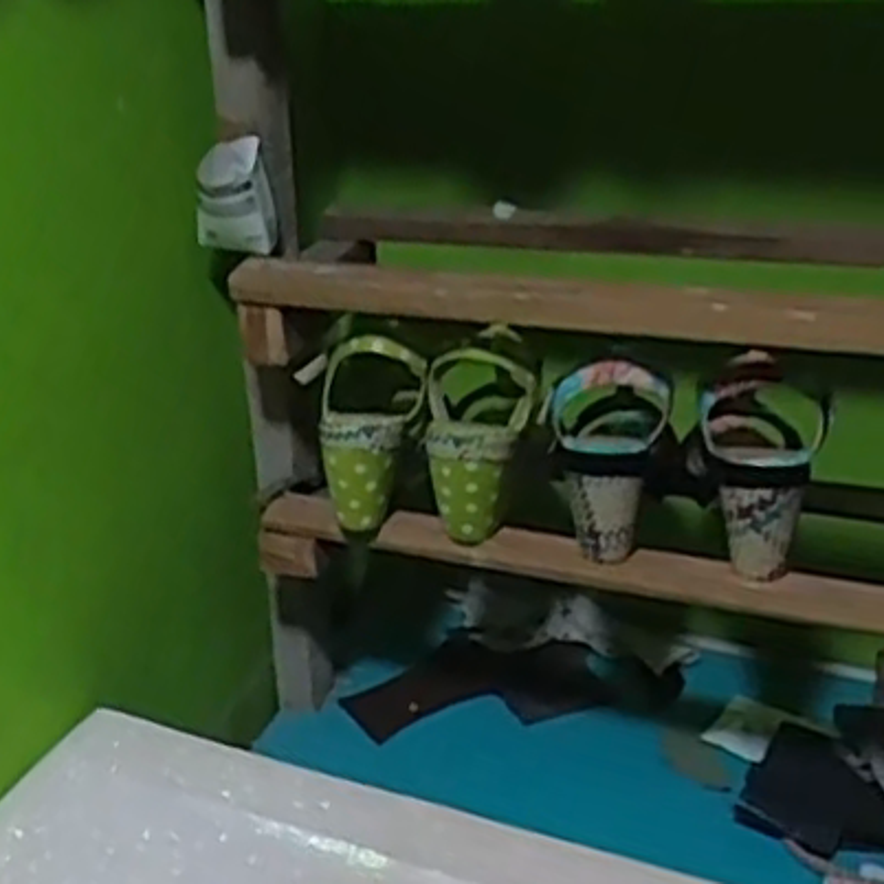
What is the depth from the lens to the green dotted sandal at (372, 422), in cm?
91.3
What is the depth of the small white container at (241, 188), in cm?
90.8
